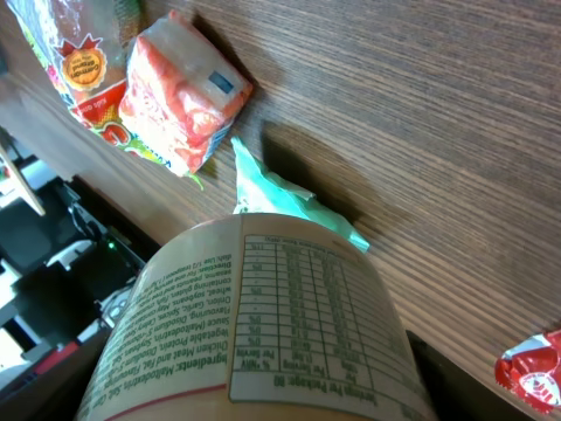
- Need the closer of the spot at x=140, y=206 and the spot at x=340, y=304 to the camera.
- the spot at x=340, y=304
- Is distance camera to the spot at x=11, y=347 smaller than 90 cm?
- yes
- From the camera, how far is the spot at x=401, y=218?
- 16.4 cm
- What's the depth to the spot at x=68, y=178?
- 56.0 cm
